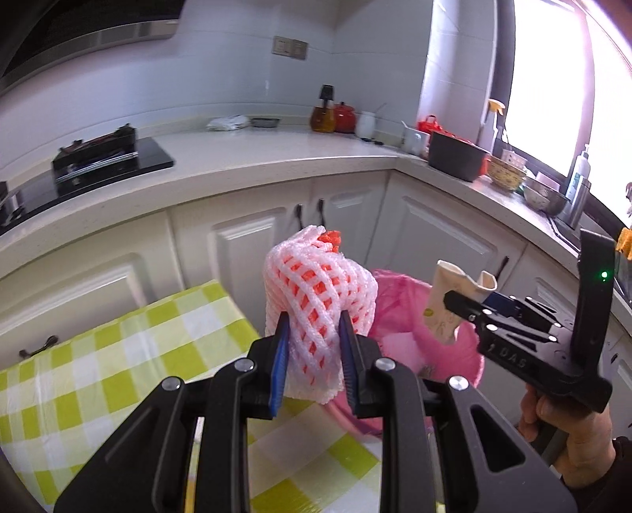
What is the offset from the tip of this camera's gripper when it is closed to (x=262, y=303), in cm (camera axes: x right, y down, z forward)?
(-13.3, 7.5, 47.3)

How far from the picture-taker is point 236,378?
0.073 meters

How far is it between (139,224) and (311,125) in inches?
28.16

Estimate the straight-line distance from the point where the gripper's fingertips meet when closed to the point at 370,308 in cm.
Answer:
3.7

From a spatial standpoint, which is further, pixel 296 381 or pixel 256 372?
pixel 296 381

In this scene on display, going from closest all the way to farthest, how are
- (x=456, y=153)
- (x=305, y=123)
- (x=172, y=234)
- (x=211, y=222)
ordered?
(x=172, y=234), (x=211, y=222), (x=456, y=153), (x=305, y=123)

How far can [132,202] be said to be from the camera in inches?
9.83

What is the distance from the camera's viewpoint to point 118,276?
305mm

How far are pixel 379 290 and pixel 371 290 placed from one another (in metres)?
0.259

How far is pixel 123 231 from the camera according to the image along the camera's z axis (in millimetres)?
277

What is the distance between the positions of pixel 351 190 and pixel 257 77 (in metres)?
0.654

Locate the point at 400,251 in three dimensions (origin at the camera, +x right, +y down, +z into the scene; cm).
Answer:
(27.3, -2.6, 74.6)

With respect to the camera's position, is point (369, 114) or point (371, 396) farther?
point (369, 114)

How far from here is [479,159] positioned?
501mm

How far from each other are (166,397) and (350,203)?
63.0 cm

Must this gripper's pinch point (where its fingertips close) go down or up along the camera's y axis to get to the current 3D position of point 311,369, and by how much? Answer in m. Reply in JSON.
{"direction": "down", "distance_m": 0.022}

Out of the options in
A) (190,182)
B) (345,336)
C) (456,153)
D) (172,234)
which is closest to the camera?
(345,336)

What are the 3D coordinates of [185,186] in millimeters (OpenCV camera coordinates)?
(-180, -103, 296)

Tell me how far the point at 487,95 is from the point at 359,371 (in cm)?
126.9

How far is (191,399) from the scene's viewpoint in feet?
0.215

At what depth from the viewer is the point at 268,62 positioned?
2.409ft

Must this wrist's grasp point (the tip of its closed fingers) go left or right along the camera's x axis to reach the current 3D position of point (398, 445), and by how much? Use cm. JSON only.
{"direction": "right", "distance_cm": 2.1}

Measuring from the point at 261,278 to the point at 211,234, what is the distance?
0.606 feet

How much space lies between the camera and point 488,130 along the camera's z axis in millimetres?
766

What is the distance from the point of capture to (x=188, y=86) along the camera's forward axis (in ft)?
1.996

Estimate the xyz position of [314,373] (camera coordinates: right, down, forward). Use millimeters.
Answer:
(0, 60, 119)

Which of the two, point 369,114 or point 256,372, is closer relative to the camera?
point 256,372
